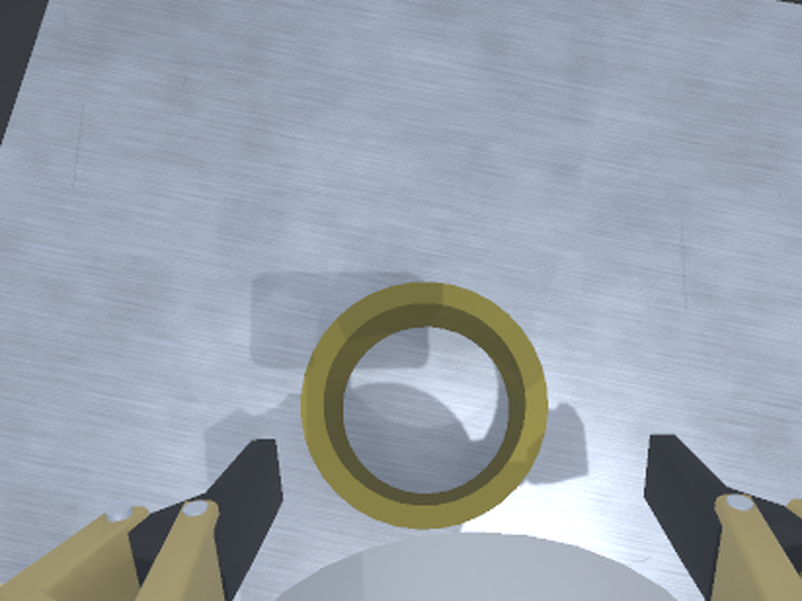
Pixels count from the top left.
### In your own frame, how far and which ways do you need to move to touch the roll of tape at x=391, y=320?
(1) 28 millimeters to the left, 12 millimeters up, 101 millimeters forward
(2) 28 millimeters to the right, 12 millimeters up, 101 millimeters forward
1

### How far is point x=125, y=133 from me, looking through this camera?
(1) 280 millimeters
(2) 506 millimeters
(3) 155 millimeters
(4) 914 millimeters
1

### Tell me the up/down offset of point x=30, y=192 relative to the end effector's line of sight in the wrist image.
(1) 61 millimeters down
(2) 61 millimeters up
2

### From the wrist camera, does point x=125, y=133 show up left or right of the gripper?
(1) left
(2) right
1

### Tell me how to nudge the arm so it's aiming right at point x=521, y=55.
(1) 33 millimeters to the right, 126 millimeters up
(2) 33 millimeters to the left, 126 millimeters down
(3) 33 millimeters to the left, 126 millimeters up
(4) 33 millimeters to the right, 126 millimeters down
1

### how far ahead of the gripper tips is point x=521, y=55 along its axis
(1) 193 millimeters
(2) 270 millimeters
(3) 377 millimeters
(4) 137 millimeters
1

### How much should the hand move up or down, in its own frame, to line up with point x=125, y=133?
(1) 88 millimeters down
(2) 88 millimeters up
2

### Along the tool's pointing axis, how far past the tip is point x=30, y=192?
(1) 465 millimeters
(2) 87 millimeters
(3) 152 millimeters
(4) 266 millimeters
3

